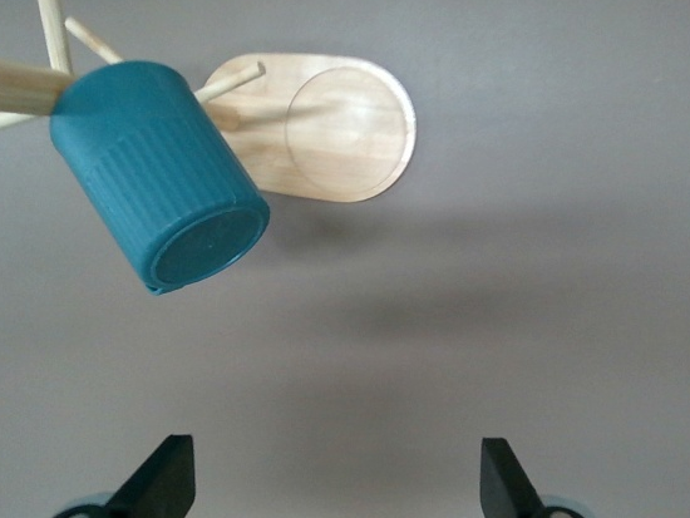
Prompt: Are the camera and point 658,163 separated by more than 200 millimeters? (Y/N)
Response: Y.

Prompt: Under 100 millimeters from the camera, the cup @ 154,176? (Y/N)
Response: N.

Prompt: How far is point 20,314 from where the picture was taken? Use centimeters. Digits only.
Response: 59

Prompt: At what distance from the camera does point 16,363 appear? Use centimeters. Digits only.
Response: 60

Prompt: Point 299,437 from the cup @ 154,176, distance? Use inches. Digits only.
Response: 16

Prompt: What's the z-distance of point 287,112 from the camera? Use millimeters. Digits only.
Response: 479

